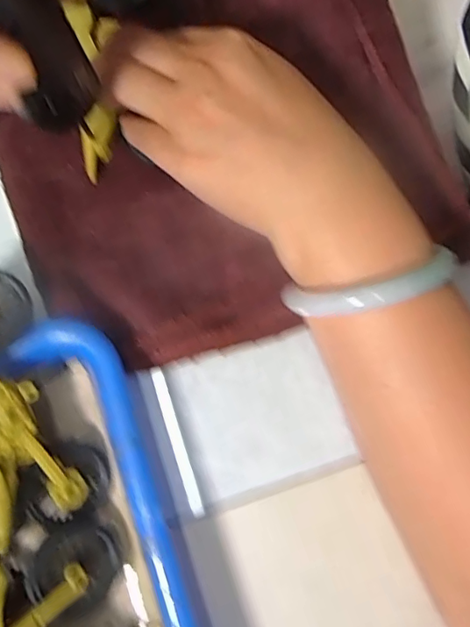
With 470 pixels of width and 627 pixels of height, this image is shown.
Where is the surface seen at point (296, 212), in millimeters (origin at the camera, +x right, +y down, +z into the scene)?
(24, -40, 206)

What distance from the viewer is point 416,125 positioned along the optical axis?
258 millimetres

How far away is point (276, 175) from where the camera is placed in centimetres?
20.4

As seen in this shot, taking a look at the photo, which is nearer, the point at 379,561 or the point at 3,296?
the point at 3,296

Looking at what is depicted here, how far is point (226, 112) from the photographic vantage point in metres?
0.200

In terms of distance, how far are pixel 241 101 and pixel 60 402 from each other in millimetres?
159

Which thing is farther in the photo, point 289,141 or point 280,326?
point 280,326

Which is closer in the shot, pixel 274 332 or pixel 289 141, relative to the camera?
pixel 289 141

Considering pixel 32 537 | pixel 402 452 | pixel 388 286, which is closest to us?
pixel 388 286

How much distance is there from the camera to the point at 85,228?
0.816 feet

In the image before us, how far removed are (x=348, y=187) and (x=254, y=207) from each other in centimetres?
3.8

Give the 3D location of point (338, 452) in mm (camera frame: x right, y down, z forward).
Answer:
(49, 66, 252)

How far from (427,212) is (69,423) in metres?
0.195

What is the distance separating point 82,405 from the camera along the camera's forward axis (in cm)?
24.8

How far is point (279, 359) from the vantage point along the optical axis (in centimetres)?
26.1

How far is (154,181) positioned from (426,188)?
5.13 inches

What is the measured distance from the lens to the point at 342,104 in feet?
0.836

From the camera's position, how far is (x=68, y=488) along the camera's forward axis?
0.221 m

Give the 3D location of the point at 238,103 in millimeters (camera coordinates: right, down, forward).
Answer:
(1, -81, 200)

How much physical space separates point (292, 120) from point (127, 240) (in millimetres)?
96

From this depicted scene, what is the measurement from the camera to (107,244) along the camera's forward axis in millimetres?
248

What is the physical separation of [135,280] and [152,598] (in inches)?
5.56

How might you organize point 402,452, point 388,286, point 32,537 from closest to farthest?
1. point 388,286
2. point 402,452
3. point 32,537
